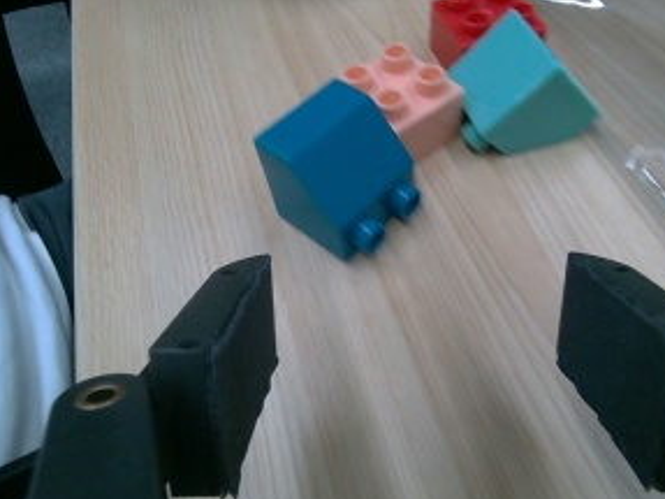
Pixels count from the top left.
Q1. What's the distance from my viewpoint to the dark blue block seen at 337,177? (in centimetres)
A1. I'd estimate 13.2cm.

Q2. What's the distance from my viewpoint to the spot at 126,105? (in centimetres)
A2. I'd estimate 19.8cm.

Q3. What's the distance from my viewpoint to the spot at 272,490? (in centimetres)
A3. I'd estimate 11.3cm.

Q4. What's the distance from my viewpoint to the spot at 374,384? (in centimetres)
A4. I'd estimate 12.4cm.

